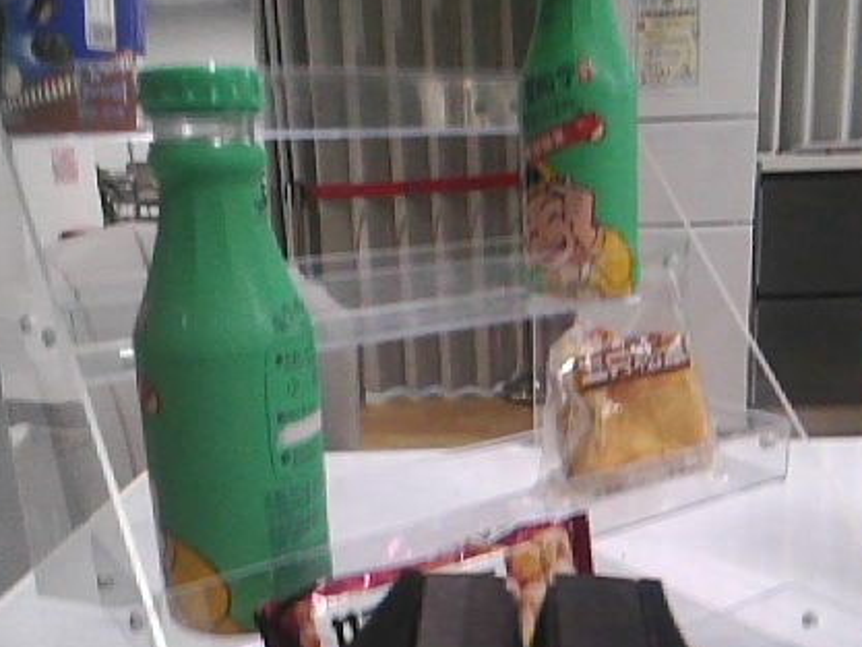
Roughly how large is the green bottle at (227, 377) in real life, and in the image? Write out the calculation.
Real size ≈ 20.0 cm
Edges: (201, 68), (249, 630)
Size in pixels = √((249 - 201)² + (630 - 68)²) = 564 px
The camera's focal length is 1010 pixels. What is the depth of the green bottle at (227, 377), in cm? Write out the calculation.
Depth = focal length · real size / size in pixels = 1010 · 20.0 / 564 = 35.8 cm
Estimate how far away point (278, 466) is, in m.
0.377
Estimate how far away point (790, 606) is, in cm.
61.7
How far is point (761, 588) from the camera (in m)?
0.646
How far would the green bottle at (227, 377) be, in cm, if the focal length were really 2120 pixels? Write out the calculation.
Depth = focal length · real size / size in pixels = 2120 · 20.0 / 564 = 75.2 cm
